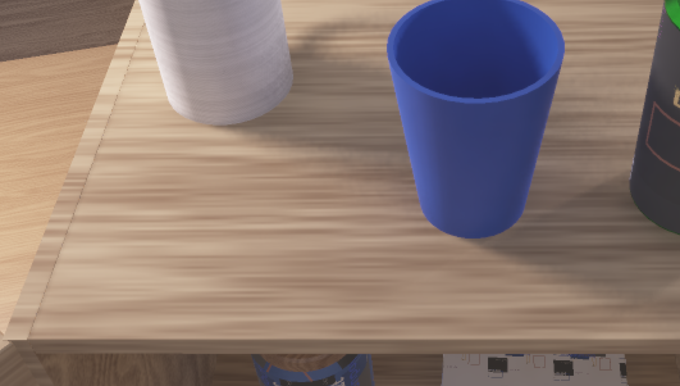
1. From the camera, how far is the spot at column 480, row 190 (inches)?
16.9 inches
2. Tell me how far into the scene the cup seen at column 474, row 136 sits, measured from the camera. Give it in inches.
15.7 inches
3. What is the depth value of the spot at column 158, row 217 (inches)?
19.4 inches
4. Is it the case that the spot at column 14, row 260 lies farther from the camera than the spot at column 587, row 0? Yes or no?
Yes
5. Quick one: depth of the spot at column 199, row 112 (inches)?
21.0 inches
6. The spot at column 54, row 285 or the spot at column 564, row 72, which one's closer?
The spot at column 54, row 285
